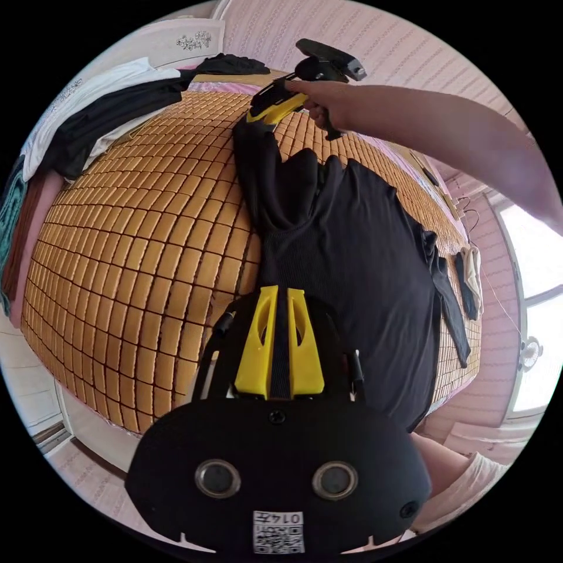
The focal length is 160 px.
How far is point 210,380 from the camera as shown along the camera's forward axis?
61mm

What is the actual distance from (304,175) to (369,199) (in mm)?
180

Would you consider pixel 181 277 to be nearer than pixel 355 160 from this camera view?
Yes

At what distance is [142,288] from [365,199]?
0.436 m

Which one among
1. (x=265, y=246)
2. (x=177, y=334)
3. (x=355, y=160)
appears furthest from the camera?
(x=355, y=160)

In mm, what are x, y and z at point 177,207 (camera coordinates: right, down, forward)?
(-149, -110, 186)

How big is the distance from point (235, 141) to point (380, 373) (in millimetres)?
501

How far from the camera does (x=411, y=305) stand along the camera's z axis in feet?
0.964

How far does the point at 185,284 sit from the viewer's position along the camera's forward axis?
174 millimetres

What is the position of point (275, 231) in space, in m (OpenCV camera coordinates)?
(-0.011, -0.077, 0.221)

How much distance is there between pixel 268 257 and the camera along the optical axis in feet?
0.697

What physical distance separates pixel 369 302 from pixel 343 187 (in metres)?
0.242

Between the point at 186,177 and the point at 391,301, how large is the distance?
0.414m

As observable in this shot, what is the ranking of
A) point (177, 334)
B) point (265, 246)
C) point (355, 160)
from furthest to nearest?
point (355, 160) > point (265, 246) > point (177, 334)

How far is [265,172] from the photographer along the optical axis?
8.83 inches

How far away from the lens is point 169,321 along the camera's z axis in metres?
0.160

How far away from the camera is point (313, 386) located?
0.198 feet

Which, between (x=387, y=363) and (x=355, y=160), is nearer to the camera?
(x=387, y=363)

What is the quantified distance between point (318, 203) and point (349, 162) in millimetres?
212

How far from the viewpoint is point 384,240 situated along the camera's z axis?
302mm

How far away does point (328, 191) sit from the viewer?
0.272 meters

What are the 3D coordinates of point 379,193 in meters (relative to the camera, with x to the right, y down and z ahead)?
(0.243, -0.238, 0.342)

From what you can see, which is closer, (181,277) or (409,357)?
(181,277)
